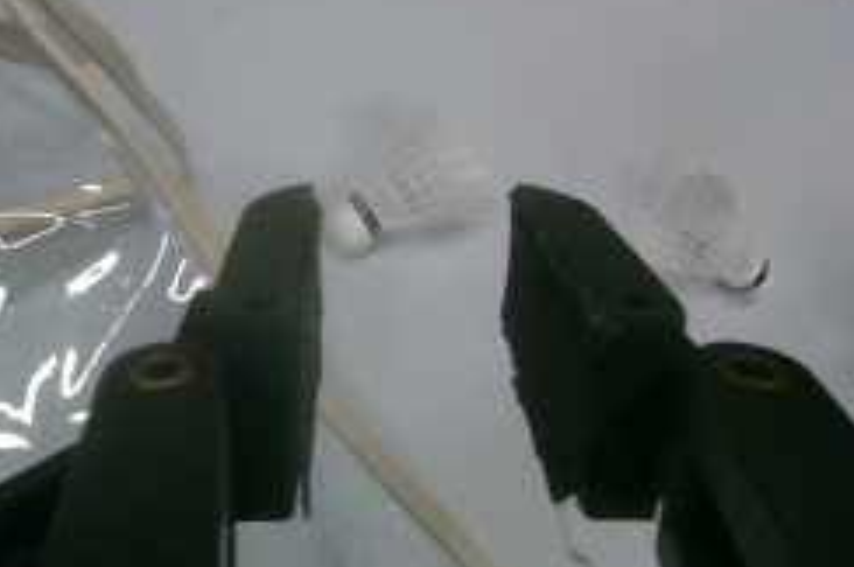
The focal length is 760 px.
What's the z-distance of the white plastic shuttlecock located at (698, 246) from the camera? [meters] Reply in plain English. The white plastic shuttlecock located at (698, 246) has a depth from the camera of 0.451 meters.
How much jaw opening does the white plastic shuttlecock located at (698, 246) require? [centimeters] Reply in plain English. Width-wise, the white plastic shuttlecock located at (698, 246) comes in at 6.1 centimeters.
